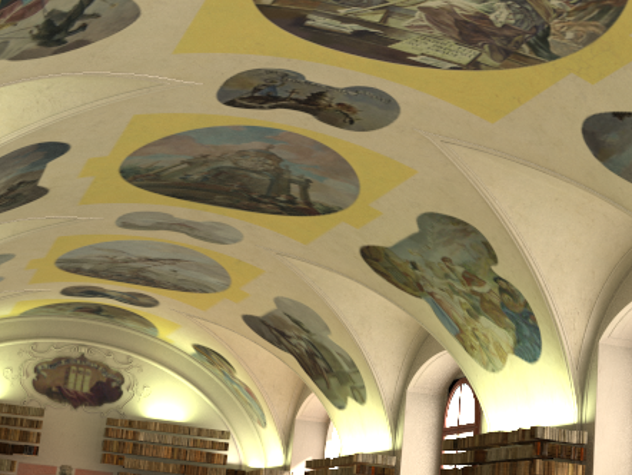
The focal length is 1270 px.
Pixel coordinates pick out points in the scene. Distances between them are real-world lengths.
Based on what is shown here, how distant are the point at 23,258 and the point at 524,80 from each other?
14279 millimetres

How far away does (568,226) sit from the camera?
18.6m

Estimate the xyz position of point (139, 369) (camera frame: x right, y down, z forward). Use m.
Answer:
(-4.89, 3.67, 35.32)

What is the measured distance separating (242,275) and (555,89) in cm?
1298

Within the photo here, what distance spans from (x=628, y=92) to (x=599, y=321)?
6287 mm

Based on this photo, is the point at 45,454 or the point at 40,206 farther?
the point at 45,454

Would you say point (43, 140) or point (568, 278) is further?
point (568, 278)

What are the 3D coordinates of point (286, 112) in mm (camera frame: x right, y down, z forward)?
(-401, -1727, 17552)

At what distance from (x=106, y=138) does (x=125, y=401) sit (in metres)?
17.9

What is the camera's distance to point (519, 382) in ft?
70.0

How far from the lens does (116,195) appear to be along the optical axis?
2199cm

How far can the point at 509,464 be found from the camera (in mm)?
19811

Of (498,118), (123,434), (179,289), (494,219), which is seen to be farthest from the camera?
(123,434)

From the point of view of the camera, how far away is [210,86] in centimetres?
1655

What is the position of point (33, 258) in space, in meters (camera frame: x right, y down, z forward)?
(-5.86, 0.43, 26.55)

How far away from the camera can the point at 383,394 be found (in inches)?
1062

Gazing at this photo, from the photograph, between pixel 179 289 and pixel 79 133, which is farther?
pixel 179 289

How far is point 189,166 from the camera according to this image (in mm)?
20353

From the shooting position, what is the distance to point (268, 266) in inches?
1010

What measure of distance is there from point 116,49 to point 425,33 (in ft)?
11.5

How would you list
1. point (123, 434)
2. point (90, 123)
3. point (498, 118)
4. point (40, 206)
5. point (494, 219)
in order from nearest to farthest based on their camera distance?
point (498, 118) → point (90, 123) → point (494, 219) → point (40, 206) → point (123, 434)

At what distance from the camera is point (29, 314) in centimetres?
3443

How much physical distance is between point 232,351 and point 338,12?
19890 mm
